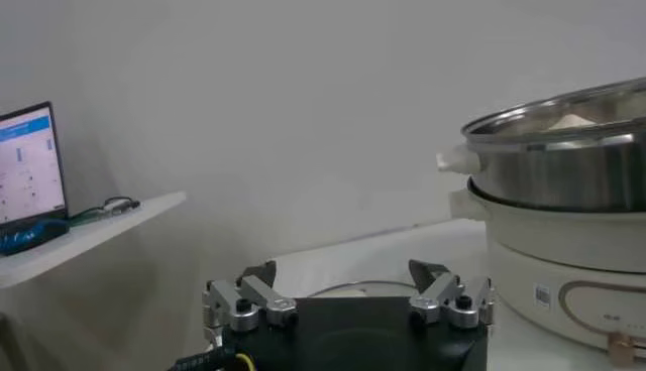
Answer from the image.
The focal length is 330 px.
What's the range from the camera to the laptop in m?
0.684 m.
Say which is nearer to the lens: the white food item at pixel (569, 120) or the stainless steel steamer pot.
The stainless steel steamer pot.
